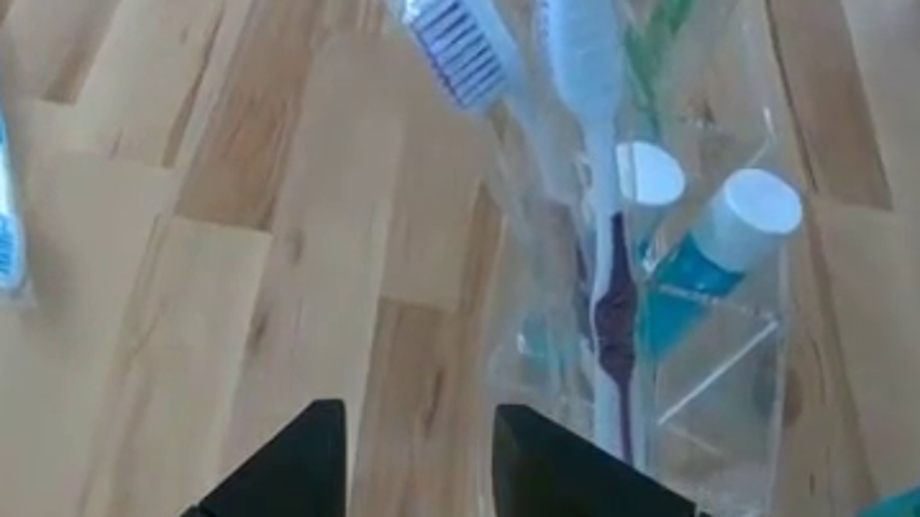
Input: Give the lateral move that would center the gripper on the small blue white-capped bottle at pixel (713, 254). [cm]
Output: right 9.3 centimeters
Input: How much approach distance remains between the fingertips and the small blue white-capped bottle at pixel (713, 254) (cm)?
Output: ~13.3 centimeters
